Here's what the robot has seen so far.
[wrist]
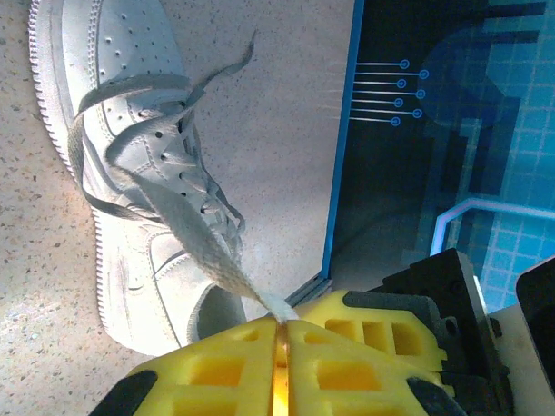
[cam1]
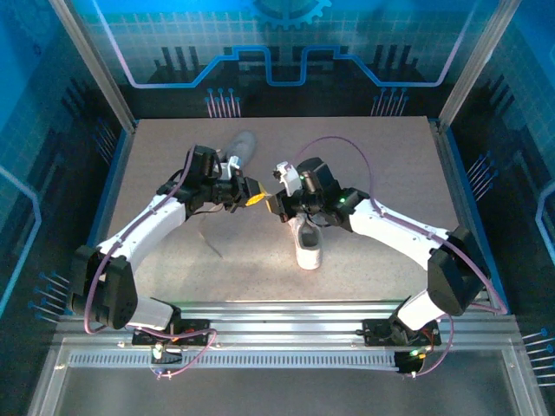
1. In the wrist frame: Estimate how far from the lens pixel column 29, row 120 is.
0.210 m
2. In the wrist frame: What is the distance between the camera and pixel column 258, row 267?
0.500 m
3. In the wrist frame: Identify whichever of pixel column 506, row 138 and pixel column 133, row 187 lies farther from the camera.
pixel column 506, row 138
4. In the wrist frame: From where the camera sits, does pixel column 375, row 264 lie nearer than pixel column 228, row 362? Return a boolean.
false
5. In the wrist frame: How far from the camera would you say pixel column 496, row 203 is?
0.645 m
